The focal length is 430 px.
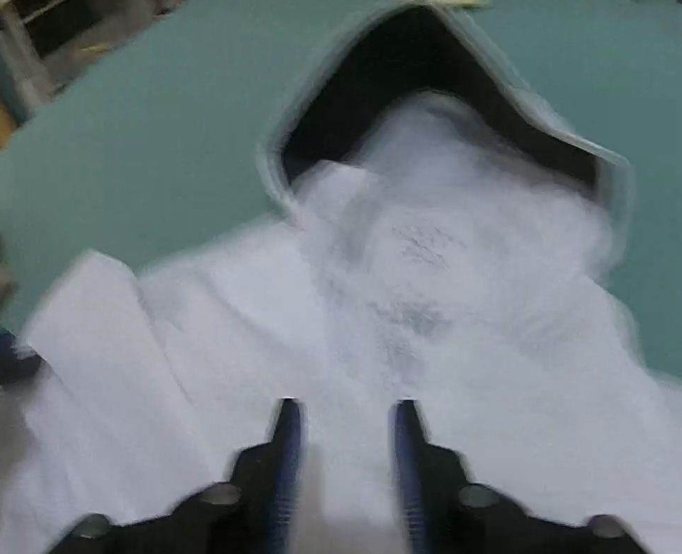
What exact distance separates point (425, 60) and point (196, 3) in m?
0.814

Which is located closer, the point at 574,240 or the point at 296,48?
the point at 574,240

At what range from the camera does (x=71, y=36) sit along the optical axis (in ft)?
4.220

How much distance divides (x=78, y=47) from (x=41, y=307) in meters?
1.586

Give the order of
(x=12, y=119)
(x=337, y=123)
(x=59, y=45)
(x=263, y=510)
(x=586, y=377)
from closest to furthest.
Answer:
1. (x=263, y=510)
2. (x=586, y=377)
3. (x=337, y=123)
4. (x=12, y=119)
5. (x=59, y=45)

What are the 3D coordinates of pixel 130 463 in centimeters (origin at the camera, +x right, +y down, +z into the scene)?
(-10.9, 9.4, 18.8)

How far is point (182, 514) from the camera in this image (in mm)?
70

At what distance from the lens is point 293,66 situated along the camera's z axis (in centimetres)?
45.1

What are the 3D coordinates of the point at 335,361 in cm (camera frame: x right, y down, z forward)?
(-0.3, 4.1, 21.0)

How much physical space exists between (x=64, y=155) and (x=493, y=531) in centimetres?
55.9

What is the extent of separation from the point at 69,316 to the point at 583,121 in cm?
43.0

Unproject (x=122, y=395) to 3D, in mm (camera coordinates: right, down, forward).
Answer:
(-121, 64, 210)

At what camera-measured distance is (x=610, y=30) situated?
45.6cm

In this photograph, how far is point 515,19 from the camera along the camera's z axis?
486 millimetres

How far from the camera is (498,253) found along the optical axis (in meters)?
0.224

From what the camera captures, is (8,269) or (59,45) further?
(59,45)

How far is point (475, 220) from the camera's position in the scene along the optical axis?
239mm

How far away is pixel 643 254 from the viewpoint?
224 millimetres

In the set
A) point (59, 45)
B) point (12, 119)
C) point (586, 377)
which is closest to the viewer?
point (586, 377)

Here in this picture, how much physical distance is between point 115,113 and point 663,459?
624mm

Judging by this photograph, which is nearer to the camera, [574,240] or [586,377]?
[586,377]

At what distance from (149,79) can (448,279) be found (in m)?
0.531

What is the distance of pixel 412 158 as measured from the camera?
301mm
